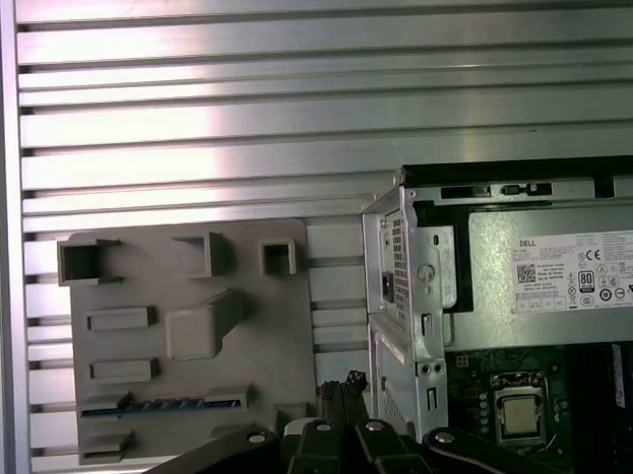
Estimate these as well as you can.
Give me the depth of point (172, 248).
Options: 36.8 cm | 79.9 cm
36.8 cm

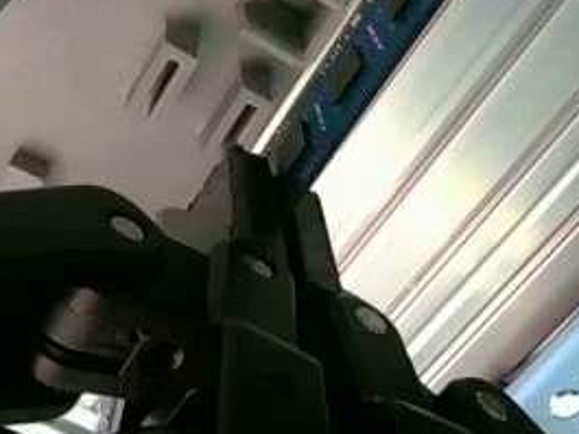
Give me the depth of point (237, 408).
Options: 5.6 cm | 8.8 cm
8.8 cm

